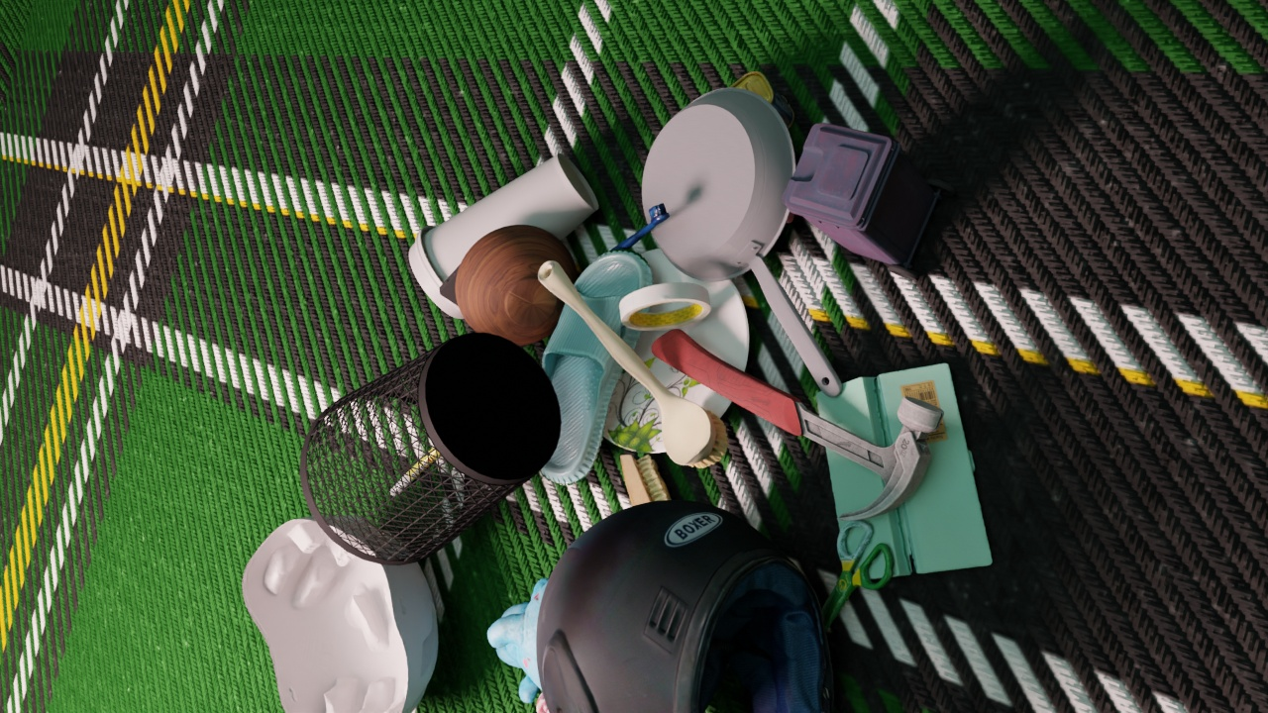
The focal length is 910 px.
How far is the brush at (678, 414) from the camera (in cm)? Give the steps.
Edge pixels: (537, 272), (726, 452)
True span parallel to the image plane ≈ 26.8 cm
Span in the image = √((726 − 537)² + (452 − 272)²) = 261 px
Distance from the camera = focal length × true span / span in the image = 910 × 26.8 / 261 = 93.4 cm
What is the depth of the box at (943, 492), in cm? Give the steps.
Edge pixels: (883, 373), (922, 573)
True span parallel to the image plane ≈ 18.9 cm
Span in the image = √((922 − 883)² + (573 − 373)²) = 204 px
Distance from the camera = focal length × true span / span in the image = 910 × 18.9 / 204 = 84.3 cm
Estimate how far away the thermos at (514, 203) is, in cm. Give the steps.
Edge pixels: (422, 289), (576, 167)
True span parallel to the image plane ≈ 24.2 cm
Span in the image = √((576 − 422)² + (289 − 167)²) = 196 px
Distance from the camera = focal length × true span / span in the image = 910 × 24.2 / 196 = 112.4 cm
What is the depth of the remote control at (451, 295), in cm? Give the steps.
Edge pixels: (449, 276), (527, 345)
True span parallel to the image plane ≈ 12.6 cm
Span in the image = √((527 − 449)² + (345 − 276)²) = 104 px
Distance from the camera = focal length × true span / span in the image = 910 × 12.6 / 104 = 110.2 cm
